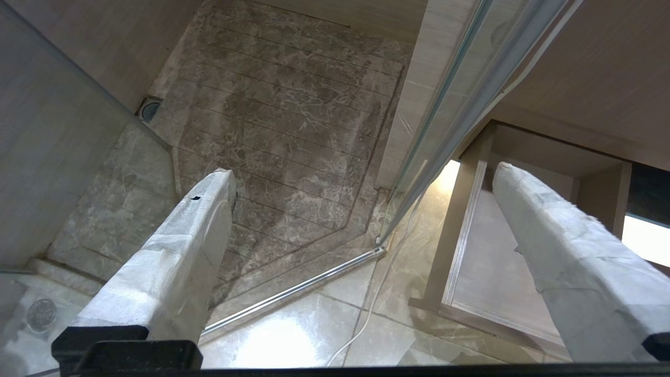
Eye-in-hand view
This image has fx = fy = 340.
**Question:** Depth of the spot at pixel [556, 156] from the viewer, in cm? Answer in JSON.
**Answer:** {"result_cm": 66.6}

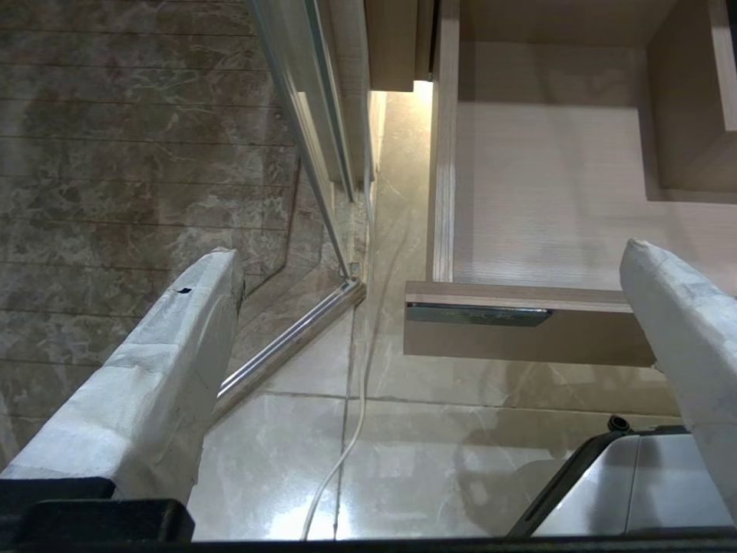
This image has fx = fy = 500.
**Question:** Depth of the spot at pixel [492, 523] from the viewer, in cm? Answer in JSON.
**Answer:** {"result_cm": 63.7}

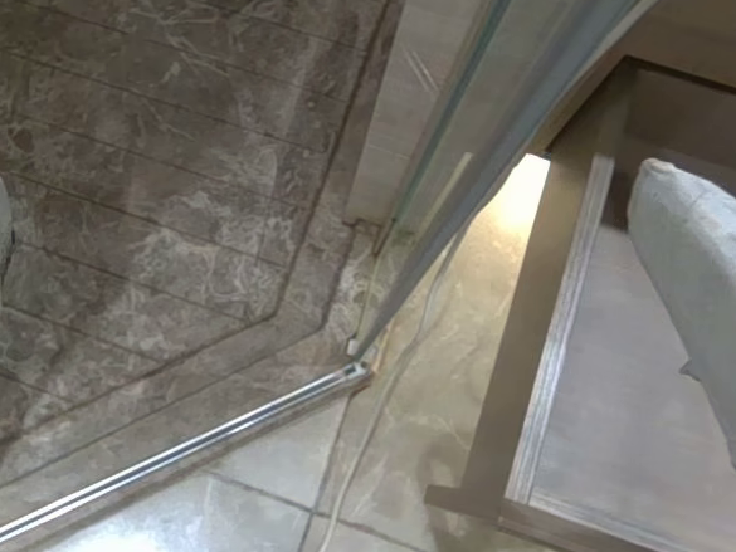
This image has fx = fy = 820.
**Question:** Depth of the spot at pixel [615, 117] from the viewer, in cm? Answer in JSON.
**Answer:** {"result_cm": 64.9}

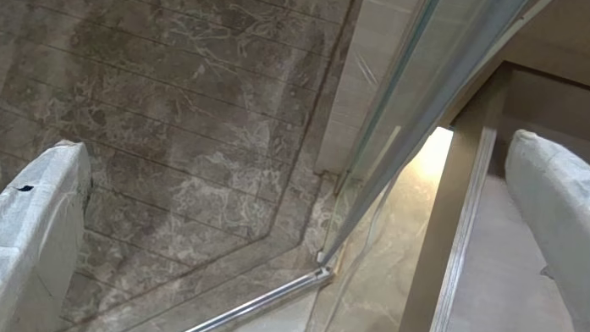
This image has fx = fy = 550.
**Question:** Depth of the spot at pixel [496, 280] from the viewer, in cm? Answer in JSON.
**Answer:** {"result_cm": 70.4}

